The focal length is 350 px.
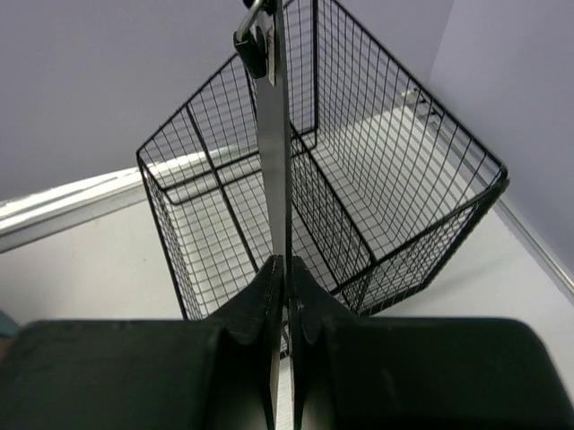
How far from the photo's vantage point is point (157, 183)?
1.522 ft

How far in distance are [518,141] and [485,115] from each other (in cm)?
5.9

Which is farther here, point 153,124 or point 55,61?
point 153,124

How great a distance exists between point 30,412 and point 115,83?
0.450 metres

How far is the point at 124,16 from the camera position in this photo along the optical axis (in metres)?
0.349

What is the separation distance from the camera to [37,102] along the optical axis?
15.58 inches

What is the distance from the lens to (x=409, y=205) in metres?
0.453

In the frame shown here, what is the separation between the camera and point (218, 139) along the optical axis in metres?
0.517

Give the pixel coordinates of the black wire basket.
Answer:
(359, 179)

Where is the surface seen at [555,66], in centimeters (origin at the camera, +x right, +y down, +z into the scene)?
(28.1, -15.2, 36.1)

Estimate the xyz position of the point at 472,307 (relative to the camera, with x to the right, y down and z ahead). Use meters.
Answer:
(0.212, 0.106, 0.395)

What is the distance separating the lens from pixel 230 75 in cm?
44.8

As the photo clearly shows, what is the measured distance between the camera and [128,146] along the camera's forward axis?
0.496 meters

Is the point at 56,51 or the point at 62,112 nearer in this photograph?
the point at 56,51

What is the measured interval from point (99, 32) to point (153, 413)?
42.0cm

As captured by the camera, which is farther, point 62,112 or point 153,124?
point 153,124

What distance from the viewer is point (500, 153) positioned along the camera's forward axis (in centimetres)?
46.9

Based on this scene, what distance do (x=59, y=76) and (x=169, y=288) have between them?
0.269 metres
